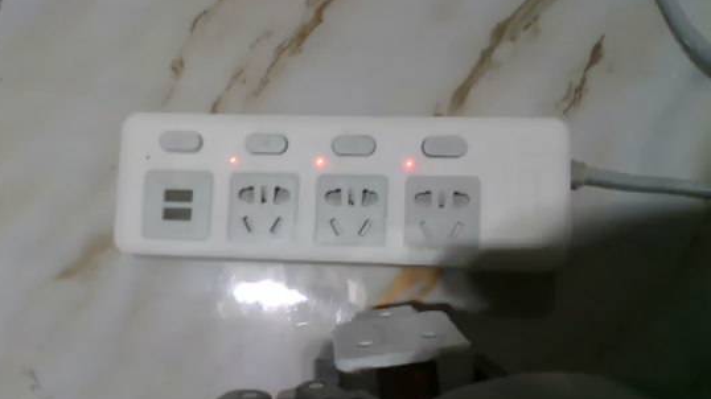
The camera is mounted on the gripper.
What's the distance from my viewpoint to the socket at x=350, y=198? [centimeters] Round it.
28
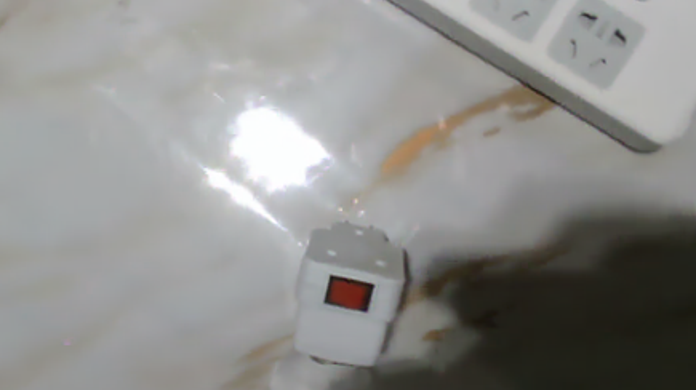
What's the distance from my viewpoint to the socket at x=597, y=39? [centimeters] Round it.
33
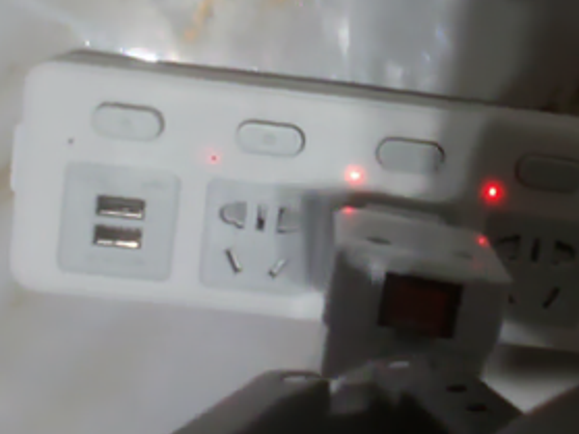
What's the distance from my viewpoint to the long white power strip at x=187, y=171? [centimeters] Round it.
28
